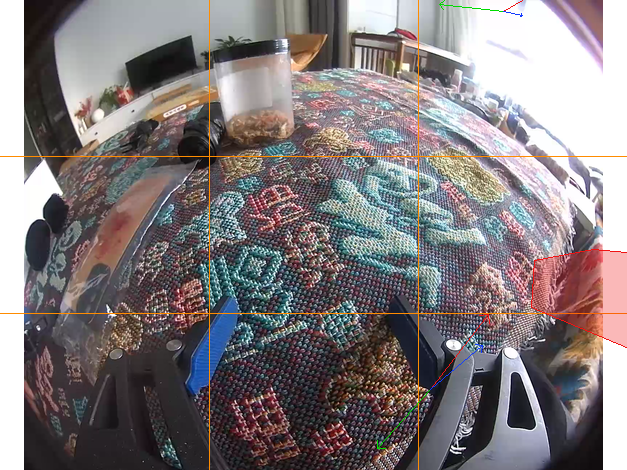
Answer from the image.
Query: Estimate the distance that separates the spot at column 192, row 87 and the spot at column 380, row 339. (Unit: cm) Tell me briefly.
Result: Somewhere around 287.4 cm.
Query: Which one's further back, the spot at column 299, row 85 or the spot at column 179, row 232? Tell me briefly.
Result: The spot at column 299, row 85 is further.
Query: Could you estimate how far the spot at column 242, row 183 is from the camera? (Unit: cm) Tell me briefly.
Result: The camera is 18.5 cm from the spot at column 242, row 183.
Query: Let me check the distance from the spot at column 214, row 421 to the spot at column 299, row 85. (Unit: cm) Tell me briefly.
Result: Around 54.7 cm, point to point.
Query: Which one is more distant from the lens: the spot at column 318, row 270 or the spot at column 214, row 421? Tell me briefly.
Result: The spot at column 318, row 270 is farther.
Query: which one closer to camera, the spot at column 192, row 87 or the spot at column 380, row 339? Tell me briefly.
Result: That would be the spot at column 380, row 339.
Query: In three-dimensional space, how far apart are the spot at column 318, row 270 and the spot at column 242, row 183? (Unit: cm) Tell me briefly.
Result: It comes to 10.7 cm.
